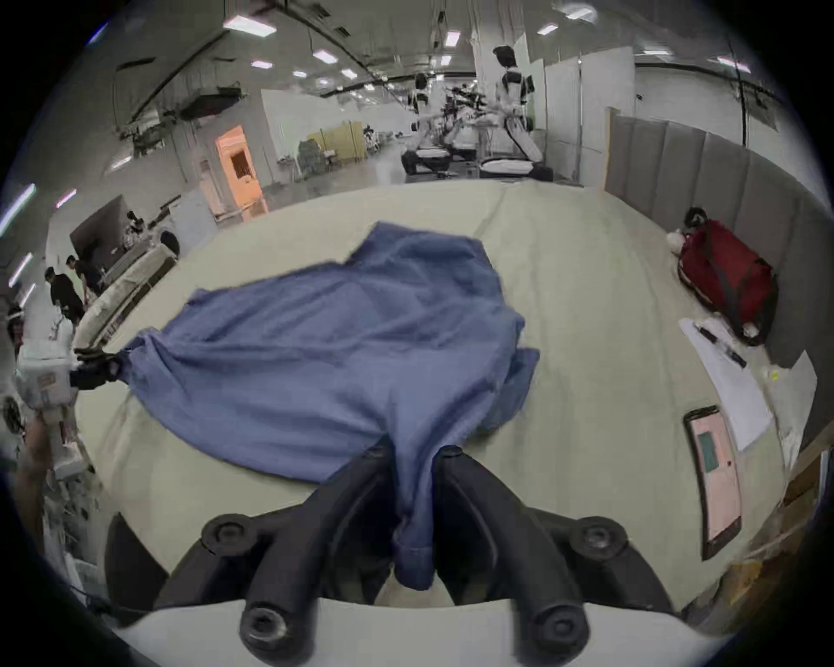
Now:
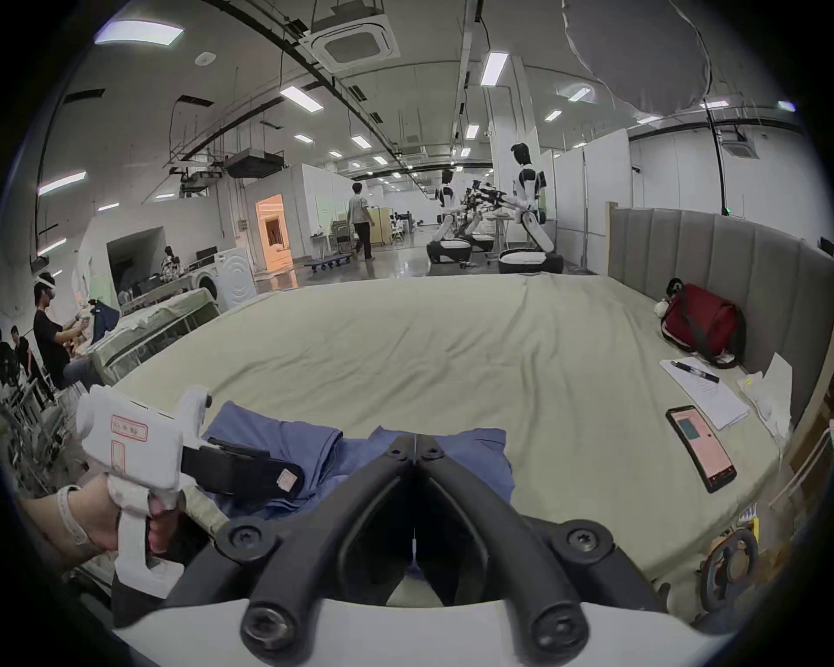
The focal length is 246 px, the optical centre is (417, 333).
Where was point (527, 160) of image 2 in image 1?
[512, 63]
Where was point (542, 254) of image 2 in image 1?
[529, 163]
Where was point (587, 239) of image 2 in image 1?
[581, 153]
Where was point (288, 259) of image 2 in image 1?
[257, 188]
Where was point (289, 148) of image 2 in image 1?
[245, 78]
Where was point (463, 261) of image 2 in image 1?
[442, 171]
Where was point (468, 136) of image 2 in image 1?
[448, 44]
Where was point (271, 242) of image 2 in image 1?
[239, 175]
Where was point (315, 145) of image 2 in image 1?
[275, 68]
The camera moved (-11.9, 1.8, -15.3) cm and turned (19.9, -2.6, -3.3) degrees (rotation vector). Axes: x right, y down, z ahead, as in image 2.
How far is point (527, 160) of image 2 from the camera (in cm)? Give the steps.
Same point in image 1: (512, 63)
Lens distortion: too large to triangulate
Estimated depth ~ 199.6 cm
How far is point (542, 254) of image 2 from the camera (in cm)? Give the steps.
Same point in image 1: (529, 163)
Lens distortion: too large to triangulate
Estimated depth ~ 229.3 cm
